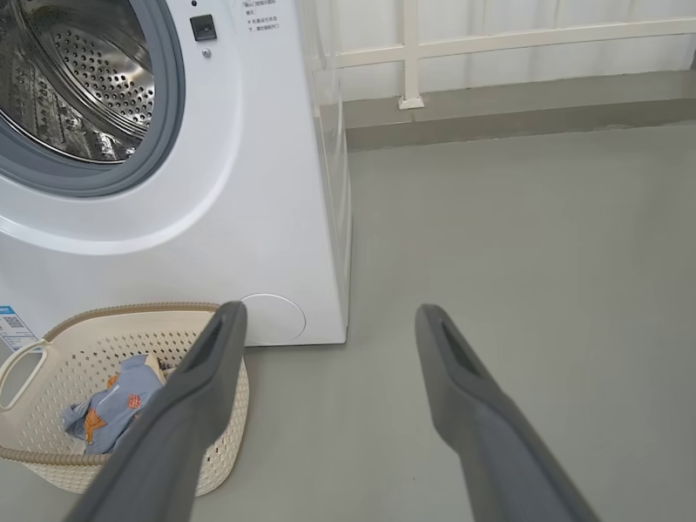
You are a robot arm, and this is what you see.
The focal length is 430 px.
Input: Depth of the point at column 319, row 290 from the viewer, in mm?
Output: 564
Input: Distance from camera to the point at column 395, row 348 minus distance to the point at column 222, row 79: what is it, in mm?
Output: 227
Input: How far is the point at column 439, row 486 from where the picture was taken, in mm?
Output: 487
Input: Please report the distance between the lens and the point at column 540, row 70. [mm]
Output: 1236
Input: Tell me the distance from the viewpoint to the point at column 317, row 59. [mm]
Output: 449
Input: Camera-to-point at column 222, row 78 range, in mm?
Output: 412
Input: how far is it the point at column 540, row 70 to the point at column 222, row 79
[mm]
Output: 1122
